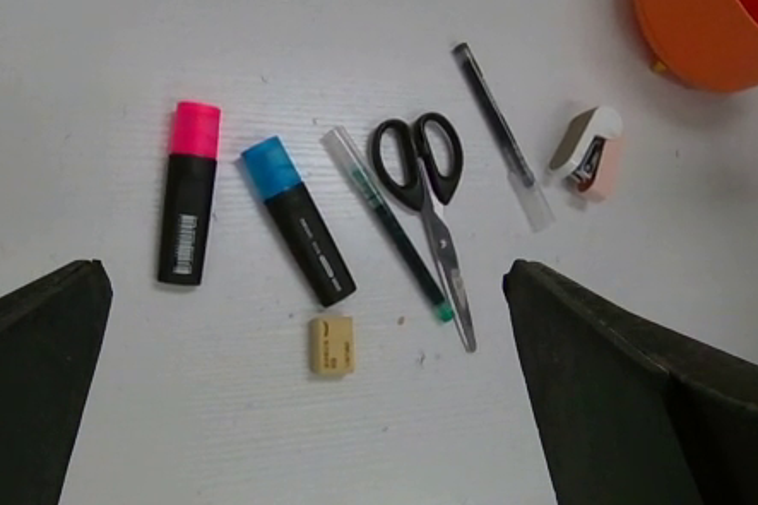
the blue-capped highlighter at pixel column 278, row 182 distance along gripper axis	6.8 in
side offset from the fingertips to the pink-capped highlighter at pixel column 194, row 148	Left by 2.8 in
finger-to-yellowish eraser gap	9.6 in
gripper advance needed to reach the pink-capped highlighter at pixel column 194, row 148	7.1 in
